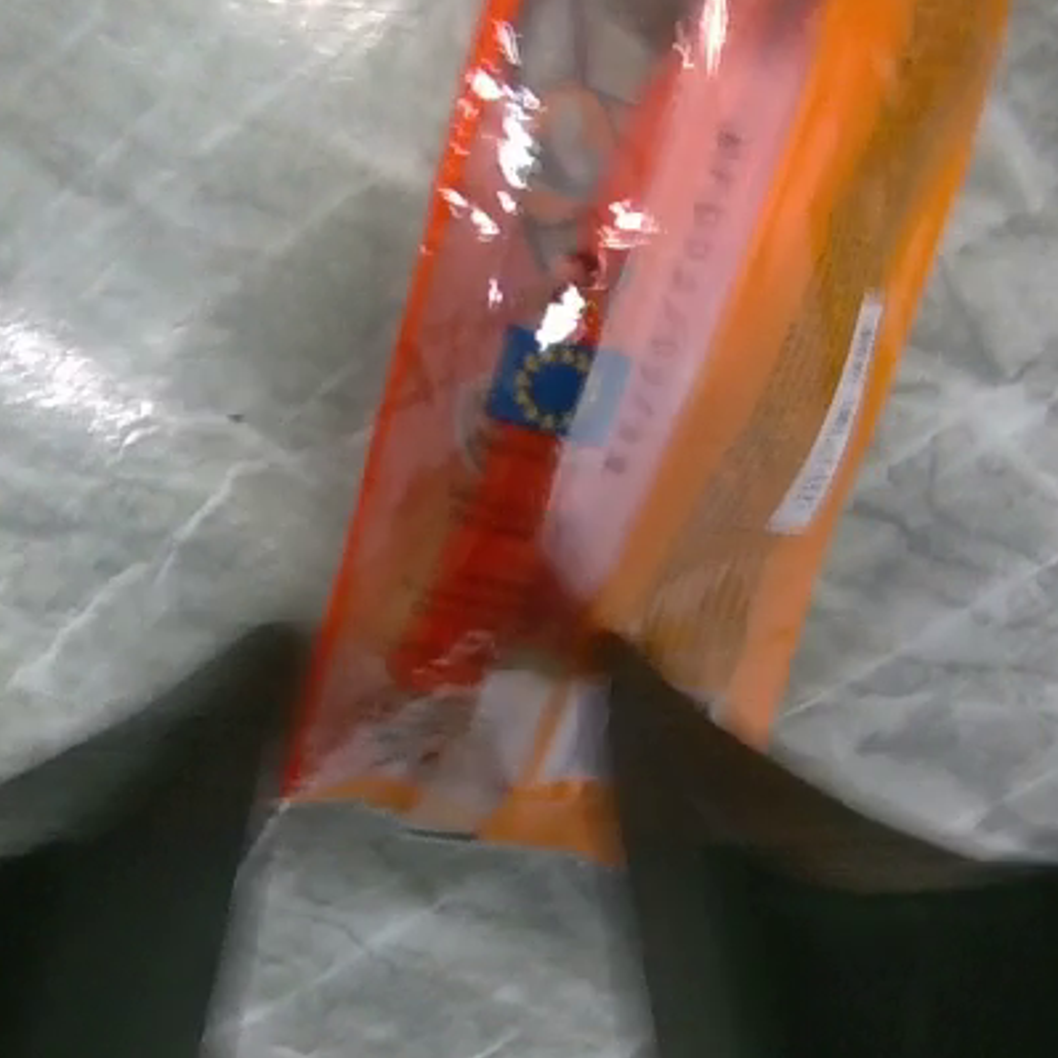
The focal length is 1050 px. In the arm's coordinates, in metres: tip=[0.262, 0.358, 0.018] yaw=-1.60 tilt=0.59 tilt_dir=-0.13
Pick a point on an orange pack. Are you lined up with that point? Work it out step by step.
Orange pack: pixel (711, 131)
Spot straight below the gripper: (432, 655)
Gap right in the picture: about 0.031 m
Gap up in the picture: about 0.070 m
Picture right, in the arm's axes = (cos(yaw), sin(yaw)) = (cos(-1.60), sin(-1.60)) = (-0.029, -1.000)
Picture up, in the arm's axes = (-sin(yaw), cos(yaw)) = (1.000, -0.029)
Move = gap right * picture right + gap up * picture up = 0.031 * (-0.029, -1.000) + 0.070 * (1.000, -0.029) = (0.069, -0.033) m
Goal = tip + move = (0.262, 0.358) + (0.069, -0.033) = (0.331, 0.325) m
Distance to move = sqrt(0.069^2 + (-0.033)^2) = 0.076 m
Lined up (within 0.02 m)? 0.076 >= 0.02, so no
